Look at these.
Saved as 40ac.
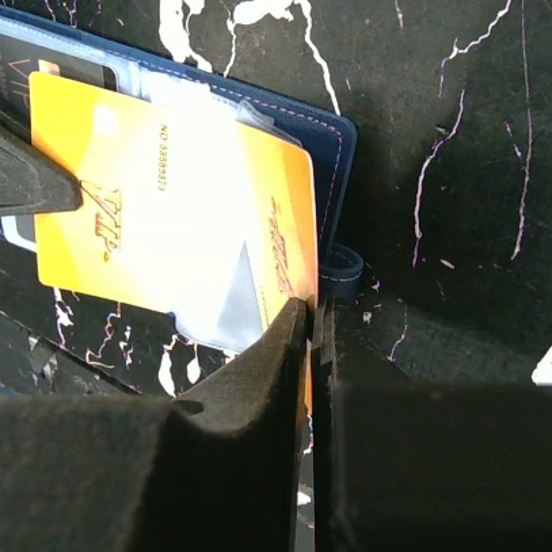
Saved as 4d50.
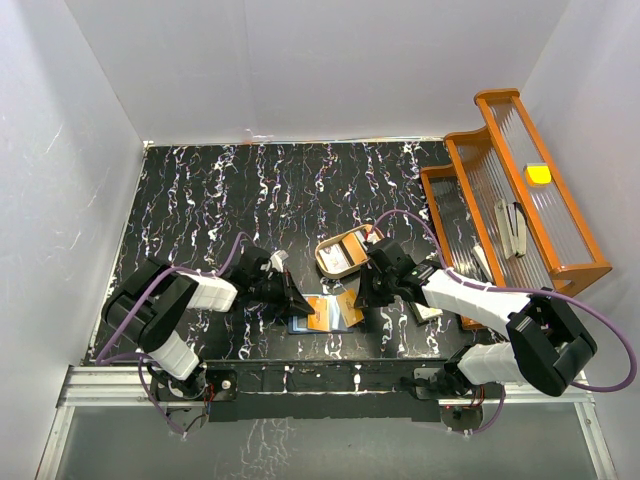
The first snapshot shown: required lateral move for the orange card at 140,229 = left
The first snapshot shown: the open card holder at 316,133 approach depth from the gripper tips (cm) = 4
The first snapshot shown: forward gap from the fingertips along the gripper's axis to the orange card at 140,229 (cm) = 5
